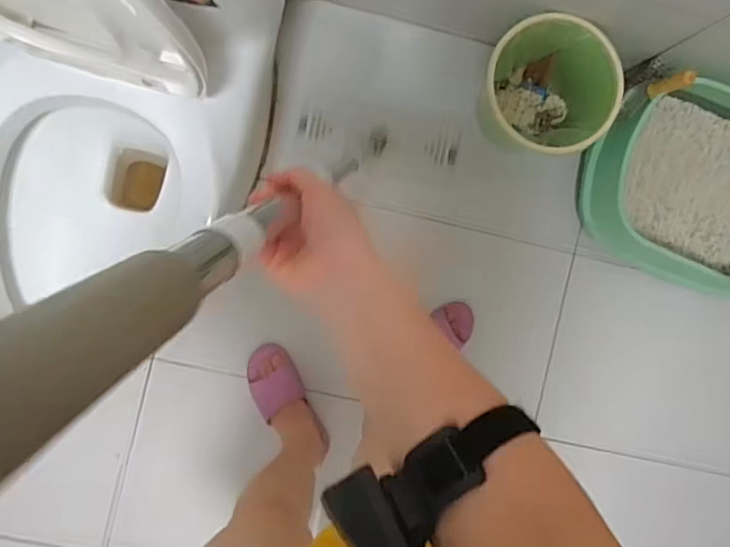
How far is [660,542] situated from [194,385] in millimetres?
1197

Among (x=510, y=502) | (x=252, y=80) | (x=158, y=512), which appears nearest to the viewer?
(x=510, y=502)

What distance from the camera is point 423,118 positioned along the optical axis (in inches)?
44.83

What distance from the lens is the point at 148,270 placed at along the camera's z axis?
206mm

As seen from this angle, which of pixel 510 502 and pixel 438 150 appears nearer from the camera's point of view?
pixel 510 502

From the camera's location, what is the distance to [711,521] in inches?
55.76

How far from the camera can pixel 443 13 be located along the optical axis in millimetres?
1078

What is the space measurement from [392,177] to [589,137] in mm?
392

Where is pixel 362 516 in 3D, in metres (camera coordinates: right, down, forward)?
(0.000, 0.130, 0.336)

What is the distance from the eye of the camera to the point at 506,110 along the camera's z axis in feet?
3.393

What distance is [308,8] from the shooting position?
3.481 ft

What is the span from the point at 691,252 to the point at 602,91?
1.411 ft

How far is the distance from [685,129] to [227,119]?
865 millimetres

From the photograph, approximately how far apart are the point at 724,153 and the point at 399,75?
671 millimetres

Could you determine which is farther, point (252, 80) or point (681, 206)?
point (681, 206)

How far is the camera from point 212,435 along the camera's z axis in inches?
50.45

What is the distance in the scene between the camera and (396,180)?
1.173 metres

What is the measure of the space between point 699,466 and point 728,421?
137 mm

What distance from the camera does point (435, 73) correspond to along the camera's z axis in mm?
1111

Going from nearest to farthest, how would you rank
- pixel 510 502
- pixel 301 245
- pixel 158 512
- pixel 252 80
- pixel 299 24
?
pixel 510 502
pixel 301 245
pixel 252 80
pixel 299 24
pixel 158 512

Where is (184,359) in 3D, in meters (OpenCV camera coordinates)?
(-0.357, 0.167, 1.261)

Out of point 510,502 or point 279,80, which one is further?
point 279,80

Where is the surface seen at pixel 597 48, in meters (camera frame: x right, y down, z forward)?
(0.376, -0.366, 0.905)
